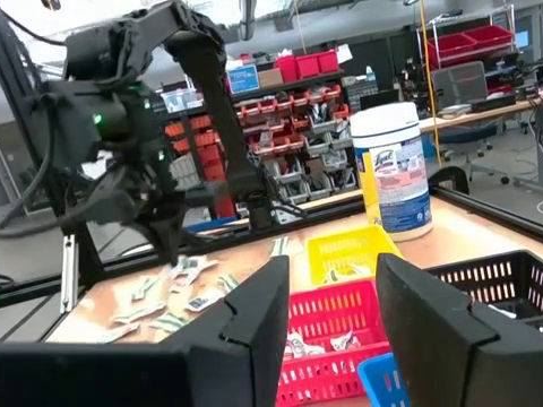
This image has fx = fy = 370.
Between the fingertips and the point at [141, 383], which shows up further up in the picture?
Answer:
the fingertips
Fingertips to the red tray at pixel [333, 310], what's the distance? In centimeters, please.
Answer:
30.4 cm
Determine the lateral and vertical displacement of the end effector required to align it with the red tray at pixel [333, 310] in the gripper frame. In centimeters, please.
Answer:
2.9 cm to the right; 18.8 cm down
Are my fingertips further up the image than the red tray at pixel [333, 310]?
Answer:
yes
